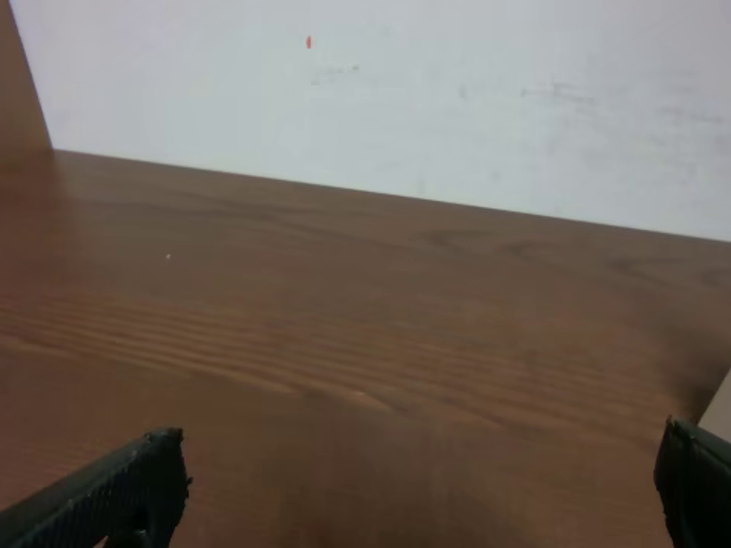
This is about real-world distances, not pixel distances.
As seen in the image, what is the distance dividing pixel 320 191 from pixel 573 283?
1.065 feet

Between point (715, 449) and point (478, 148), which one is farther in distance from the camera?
point (478, 148)

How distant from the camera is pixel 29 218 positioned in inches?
21.00

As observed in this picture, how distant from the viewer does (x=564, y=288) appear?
1.510ft

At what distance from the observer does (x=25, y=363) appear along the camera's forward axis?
13.95 inches

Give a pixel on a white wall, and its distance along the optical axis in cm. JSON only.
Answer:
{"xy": [453, 92], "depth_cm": 54.8}

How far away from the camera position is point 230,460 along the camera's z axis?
0.954 feet

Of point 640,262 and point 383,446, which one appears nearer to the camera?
point 383,446

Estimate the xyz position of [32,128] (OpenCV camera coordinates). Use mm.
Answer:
(-425, -187, 672)

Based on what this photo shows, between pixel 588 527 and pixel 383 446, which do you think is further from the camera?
pixel 383 446

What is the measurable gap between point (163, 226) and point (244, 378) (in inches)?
9.90

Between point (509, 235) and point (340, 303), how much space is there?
0.233m

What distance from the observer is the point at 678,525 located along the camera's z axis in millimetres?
83

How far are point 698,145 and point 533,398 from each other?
0.383 metres

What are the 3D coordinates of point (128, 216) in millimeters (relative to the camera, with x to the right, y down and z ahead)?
(-249, -60, 546)

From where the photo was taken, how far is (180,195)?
1.961 ft

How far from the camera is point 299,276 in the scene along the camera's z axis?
0.460m

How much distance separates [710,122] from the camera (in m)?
0.499
